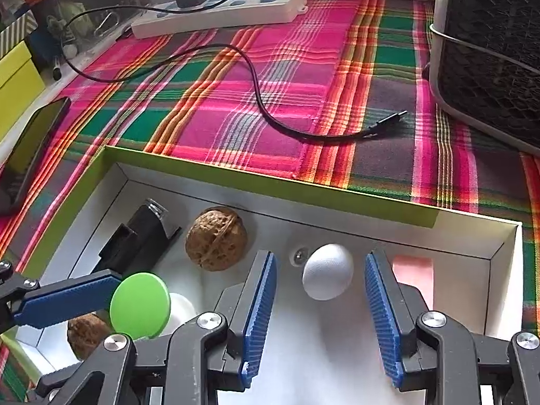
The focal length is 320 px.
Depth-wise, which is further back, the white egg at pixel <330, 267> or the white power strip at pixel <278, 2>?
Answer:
the white power strip
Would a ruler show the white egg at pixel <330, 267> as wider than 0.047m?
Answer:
no
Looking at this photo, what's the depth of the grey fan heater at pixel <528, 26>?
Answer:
0.125m
